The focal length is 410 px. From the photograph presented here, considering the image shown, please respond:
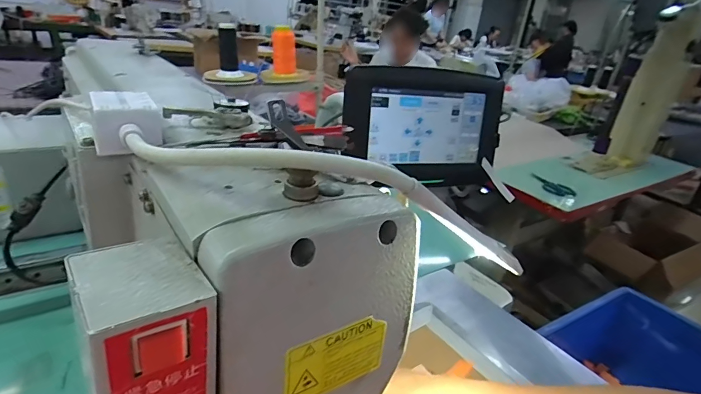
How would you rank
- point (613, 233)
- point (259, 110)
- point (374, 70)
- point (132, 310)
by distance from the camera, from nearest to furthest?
point (132, 310) < point (374, 70) < point (259, 110) < point (613, 233)

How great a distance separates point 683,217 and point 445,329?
2502 millimetres

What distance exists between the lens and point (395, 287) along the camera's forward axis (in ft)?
0.72

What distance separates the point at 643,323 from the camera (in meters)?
0.89

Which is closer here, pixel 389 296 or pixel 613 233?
pixel 389 296

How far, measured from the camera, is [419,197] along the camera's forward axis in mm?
209

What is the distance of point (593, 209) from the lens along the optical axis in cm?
124.9

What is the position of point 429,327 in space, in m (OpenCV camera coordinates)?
(0.098, 0.163, 0.513)

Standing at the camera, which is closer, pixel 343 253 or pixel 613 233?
pixel 343 253

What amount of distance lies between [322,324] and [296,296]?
0.02m

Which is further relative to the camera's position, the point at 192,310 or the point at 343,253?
the point at 343,253

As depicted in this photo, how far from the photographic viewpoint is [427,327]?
515 mm

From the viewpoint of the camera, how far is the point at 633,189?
1.64m

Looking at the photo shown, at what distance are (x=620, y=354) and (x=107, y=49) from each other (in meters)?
1.15

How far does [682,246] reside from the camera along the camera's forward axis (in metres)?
2.32

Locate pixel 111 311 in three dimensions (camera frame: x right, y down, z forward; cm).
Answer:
(-8.2, 3.9, 14.2)

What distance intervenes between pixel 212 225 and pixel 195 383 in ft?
0.21

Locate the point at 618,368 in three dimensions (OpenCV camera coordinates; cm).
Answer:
(60.7, 38.7, 93.4)

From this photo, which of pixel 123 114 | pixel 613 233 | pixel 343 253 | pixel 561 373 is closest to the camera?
pixel 343 253

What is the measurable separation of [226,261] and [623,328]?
103.1 cm

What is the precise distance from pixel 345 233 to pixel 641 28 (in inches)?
67.86

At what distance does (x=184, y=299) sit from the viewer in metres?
0.15

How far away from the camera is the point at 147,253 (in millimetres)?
176
